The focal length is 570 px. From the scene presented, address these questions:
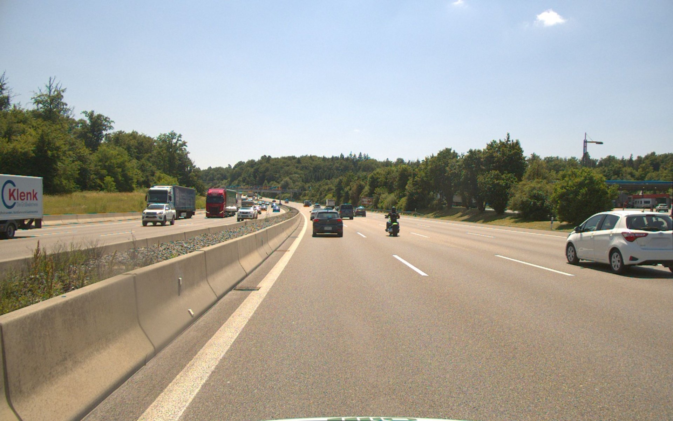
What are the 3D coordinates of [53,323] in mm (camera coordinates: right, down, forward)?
(-2098, 811, 4117)

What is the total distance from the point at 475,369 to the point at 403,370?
71 cm

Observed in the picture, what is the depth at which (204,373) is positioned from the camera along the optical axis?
532 cm

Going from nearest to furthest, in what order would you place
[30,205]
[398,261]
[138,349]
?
1. [138,349]
2. [398,261]
3. [30,205]

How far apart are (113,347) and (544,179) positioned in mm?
66148

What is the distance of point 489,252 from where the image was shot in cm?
2038

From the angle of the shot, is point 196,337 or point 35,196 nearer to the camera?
point 196,337

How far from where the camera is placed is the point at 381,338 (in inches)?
273

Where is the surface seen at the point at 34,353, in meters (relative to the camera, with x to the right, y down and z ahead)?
(-2.04, 0.92, 3.76)

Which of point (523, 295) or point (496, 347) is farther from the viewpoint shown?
point (523, 295)

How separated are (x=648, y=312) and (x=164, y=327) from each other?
7.07 metres

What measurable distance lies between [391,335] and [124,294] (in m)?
3.17

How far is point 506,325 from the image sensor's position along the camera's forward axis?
25.0ft

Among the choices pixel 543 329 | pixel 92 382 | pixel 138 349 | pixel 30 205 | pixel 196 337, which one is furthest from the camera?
pixel 30 205

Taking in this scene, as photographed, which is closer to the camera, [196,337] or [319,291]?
[196,337]

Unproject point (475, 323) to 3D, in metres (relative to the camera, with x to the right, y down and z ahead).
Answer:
(1.85, 1.53, 7.83)

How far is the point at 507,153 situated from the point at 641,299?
7234cm

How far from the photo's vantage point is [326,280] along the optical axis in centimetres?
1237

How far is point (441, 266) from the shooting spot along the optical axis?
51.0 ft

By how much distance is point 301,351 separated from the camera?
619 centimetres

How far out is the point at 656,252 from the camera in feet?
40.4

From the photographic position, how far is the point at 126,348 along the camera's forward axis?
208 inches

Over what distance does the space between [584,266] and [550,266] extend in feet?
3.02
